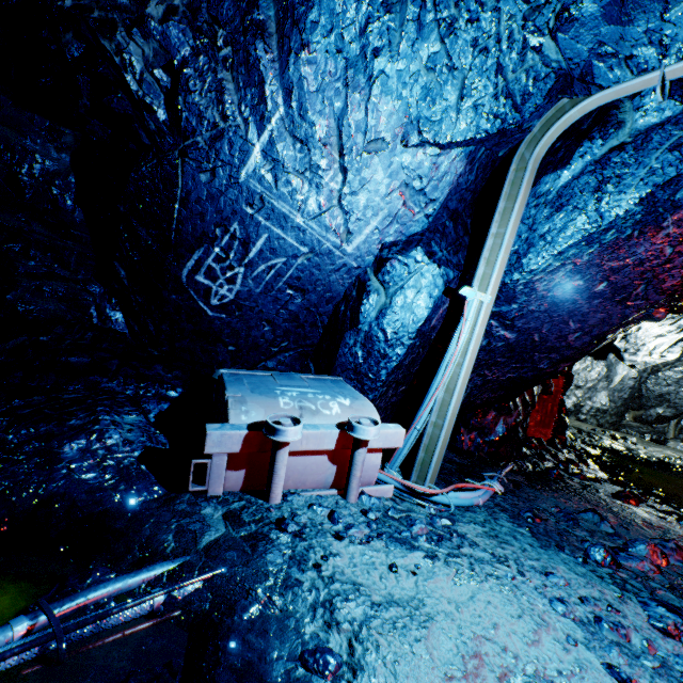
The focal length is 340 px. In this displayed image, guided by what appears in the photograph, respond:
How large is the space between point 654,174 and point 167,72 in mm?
3736

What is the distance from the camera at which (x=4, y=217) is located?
333cm

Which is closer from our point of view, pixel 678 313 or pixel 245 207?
pixel 245 207

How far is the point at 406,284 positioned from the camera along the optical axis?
360cm

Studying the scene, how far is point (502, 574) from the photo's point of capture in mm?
2232

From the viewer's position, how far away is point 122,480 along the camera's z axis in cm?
230

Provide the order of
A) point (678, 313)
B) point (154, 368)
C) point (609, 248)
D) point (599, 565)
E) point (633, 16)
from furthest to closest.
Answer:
point (678, 313), point (154, 368), point (609, 248), point (599, 565), point (633, 16)

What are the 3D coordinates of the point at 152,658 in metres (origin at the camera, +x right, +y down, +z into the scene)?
(-0.75, 1.26, 1.35)

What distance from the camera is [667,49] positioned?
7.64ft

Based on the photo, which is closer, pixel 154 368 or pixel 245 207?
pixel 245 207

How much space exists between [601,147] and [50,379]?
502 centimetres

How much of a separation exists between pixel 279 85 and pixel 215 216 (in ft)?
3.79

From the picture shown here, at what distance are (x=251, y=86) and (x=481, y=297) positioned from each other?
2.55 meters

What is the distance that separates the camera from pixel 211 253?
3.28m

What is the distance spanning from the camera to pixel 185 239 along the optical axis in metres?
3.15

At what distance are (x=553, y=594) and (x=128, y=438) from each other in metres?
3.08

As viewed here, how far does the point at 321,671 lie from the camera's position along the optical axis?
1.36 metres

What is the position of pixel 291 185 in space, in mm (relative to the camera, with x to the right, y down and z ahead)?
(-443, -1397, 3051)

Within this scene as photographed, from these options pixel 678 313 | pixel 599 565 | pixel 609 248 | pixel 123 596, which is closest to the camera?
pixel 123 596

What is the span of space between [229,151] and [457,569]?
11.5ft

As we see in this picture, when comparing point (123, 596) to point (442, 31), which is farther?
point (442, 31)

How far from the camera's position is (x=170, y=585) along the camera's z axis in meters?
1.68

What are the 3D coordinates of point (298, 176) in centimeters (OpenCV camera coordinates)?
(-38, -146, 303)
